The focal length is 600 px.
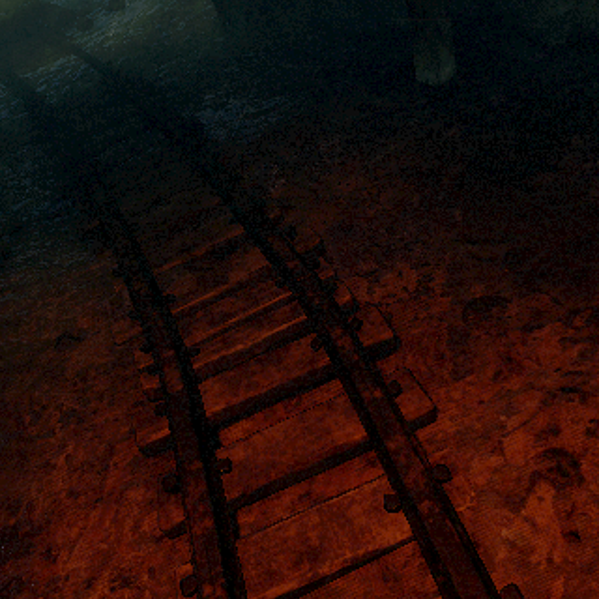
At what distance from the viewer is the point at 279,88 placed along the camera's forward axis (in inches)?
197

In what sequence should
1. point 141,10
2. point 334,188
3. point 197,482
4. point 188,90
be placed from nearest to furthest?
1. point 197,482
2. point 334,188
3. point 188,90
4. point 141,10

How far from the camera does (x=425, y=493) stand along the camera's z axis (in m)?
1.92

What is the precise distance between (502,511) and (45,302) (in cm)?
262

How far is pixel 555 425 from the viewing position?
202 cm

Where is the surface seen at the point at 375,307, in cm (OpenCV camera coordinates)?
(36, 4, 272)

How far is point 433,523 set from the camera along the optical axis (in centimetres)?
184

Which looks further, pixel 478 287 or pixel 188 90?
pixel 188 90

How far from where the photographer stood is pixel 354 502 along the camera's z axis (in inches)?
81.3

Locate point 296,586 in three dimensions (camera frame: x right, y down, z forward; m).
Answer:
(0.00, 0.92, 1.93)

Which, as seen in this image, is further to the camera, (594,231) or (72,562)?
(594,231)

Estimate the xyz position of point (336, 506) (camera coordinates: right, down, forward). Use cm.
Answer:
(13, 71, 208)

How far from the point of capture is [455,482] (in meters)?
2.01

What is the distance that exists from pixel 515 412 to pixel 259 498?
1008 mm

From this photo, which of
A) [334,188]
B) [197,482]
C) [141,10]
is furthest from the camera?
[141,10]

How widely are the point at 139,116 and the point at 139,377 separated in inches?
119

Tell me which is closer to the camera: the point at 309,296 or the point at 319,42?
the point at 309,296

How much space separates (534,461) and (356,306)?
1169mm

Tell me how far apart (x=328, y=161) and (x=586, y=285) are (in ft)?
5.86

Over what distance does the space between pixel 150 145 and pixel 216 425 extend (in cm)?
279

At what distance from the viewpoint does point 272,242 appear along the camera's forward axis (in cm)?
315

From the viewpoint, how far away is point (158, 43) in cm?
643

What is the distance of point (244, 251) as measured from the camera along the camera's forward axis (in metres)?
3.47
